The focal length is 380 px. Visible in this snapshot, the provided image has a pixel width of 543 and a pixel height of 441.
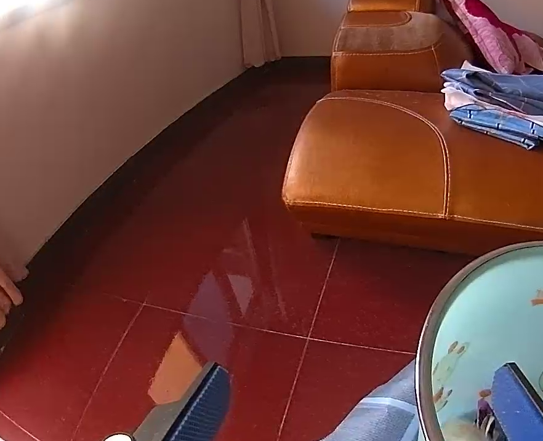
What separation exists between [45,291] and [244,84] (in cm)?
172.9

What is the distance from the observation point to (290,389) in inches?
30.37

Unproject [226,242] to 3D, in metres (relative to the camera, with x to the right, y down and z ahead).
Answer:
(-0.143, 0.066, 1.208)

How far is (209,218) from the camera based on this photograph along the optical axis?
52.38 inches

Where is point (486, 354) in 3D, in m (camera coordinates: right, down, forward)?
(0.173, 0.109, 0.261)

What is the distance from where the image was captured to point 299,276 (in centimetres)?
103.3

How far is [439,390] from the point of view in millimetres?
262

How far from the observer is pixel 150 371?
86.4cm

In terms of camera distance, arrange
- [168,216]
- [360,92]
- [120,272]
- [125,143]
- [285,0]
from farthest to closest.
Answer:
1. [285,0]
2. [125,143]
3. [168,216]
4. [120,272]
5. [360,92]

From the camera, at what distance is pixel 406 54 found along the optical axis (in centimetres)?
100.8

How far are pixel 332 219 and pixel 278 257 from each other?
29.4cm

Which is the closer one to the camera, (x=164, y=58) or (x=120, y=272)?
(x=120, y=272)

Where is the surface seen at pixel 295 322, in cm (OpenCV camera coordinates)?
(5.5, 25.0, 91.3)

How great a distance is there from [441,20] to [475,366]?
118.5 cm

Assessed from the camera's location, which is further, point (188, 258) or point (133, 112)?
point (133, 112)

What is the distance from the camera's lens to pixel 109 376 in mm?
868

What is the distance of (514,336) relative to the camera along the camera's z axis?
249mm

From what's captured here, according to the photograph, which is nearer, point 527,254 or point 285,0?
point 527,254

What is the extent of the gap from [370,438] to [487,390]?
0.424 ft

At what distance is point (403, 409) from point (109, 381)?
2.582 ft

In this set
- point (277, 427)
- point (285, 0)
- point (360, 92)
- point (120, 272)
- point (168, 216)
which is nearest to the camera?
point (277, 427)

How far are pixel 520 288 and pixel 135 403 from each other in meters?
0.858

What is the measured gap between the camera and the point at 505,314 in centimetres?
23.7
